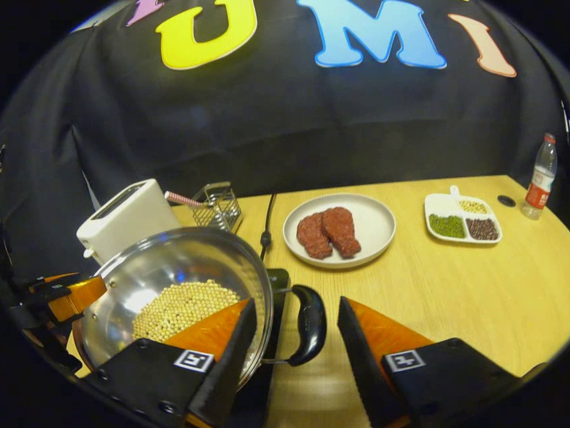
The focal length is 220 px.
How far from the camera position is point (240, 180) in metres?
0.620

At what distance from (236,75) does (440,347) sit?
623mm

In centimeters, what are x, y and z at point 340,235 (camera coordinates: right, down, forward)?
(9.6, 4.3, 36.1)

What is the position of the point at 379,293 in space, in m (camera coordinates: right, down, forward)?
(0.136, 0.132, 0.272)

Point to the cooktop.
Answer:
(278, 282)

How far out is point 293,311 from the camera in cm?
28.1

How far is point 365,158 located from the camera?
520 mm

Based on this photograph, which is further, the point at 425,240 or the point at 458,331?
the point at 425,240

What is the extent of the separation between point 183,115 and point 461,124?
0.782 meters

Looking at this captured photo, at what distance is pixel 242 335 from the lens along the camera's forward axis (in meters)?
0.102

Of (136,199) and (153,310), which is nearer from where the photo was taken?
(153,310)

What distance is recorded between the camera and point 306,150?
535 mm

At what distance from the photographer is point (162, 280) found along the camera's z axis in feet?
0.846

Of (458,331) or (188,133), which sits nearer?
(458,331)

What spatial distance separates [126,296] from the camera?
22.8cm

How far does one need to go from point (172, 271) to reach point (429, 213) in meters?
0.470

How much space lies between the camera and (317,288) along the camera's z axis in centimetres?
31.1

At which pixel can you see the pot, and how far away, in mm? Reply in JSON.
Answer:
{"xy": [176, 268], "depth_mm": 263}

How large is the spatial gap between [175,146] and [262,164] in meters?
0.280
